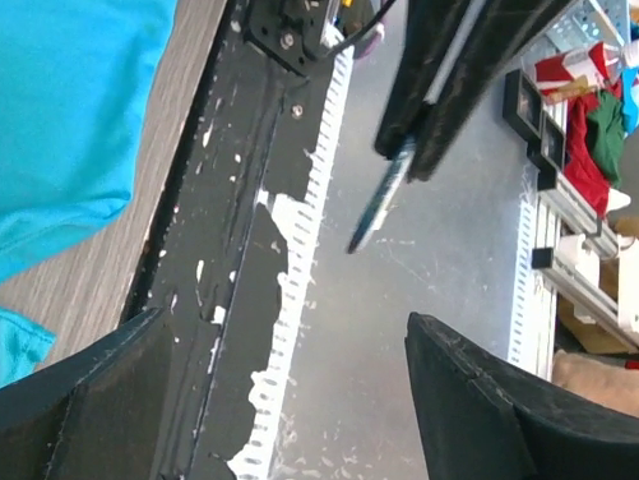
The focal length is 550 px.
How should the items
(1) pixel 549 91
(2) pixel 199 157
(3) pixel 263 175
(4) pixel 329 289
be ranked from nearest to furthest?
(2) pixel 199 157 < (3) pixel 263 175 < (4) pixel 329 289 < (1) pixel 549 91

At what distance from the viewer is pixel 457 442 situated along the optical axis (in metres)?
0.102

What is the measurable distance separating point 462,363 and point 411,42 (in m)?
0.065

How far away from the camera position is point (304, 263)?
436mm

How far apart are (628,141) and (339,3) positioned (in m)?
1.133

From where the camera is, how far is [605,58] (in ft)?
2.368

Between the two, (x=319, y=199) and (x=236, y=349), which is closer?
(x=236, y=349)

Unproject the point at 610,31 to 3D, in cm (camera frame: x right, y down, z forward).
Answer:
(40.0, -28.7, 77.5)

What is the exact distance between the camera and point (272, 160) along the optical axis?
425 millimetres

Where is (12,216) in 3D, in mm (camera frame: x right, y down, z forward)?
(-136, -10, 237)

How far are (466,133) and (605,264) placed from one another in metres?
0.428

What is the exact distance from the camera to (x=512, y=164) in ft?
2.352

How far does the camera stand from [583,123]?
1.104 metres

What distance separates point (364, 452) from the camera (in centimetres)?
46.0

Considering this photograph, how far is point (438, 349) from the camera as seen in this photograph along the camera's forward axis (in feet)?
0.376

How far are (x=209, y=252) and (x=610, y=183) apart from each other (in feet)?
3.406

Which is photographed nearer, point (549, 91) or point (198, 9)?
point (198, 9)

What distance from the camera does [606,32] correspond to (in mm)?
778

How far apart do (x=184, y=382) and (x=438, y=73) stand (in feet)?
0.942

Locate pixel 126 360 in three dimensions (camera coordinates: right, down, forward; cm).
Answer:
(-3.8, 2.4, 10.6)

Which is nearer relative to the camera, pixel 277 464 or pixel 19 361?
pixel 19 361

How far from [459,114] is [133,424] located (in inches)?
3.67

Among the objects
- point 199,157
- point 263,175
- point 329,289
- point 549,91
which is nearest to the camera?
point 199,157
